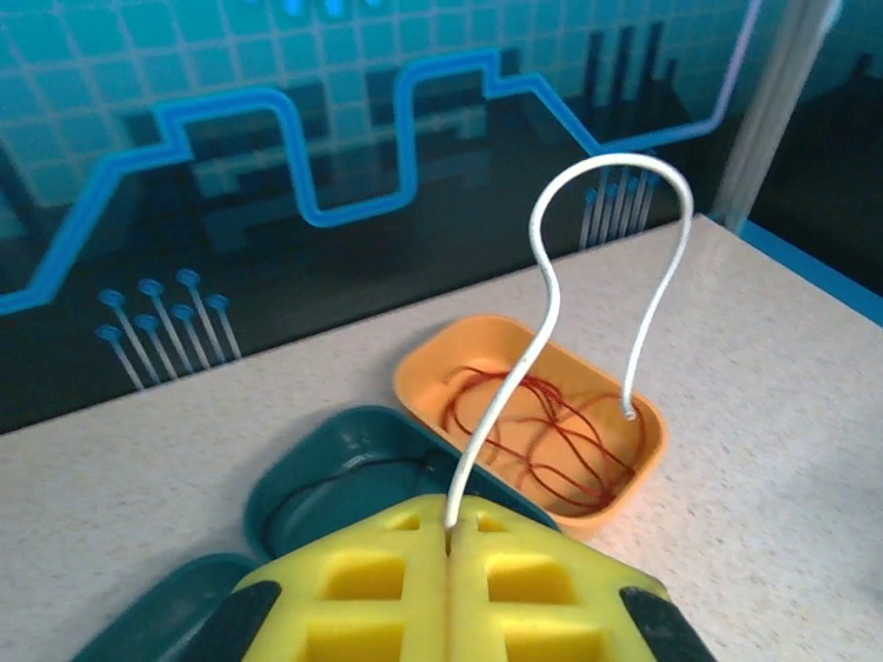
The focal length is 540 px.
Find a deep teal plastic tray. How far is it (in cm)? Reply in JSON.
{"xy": [369, 458], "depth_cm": 52.2}
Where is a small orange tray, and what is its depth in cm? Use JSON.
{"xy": [489, 344], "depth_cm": 60.5}
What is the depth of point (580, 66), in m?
0.607
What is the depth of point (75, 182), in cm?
45.7
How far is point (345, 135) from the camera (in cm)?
53.7
